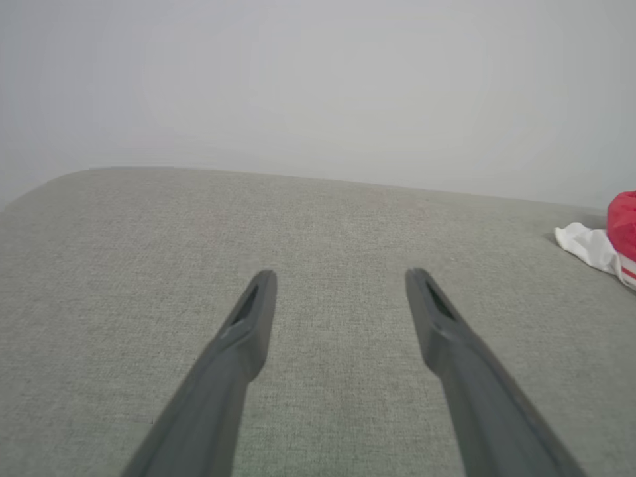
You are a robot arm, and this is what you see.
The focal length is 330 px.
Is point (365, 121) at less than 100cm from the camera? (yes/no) yes
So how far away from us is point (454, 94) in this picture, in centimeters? 50.3cm
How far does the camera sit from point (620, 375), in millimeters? 193mm
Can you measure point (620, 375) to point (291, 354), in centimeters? 21.3cm
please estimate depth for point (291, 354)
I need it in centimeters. 20.1cm
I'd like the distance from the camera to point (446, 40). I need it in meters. 0.458m
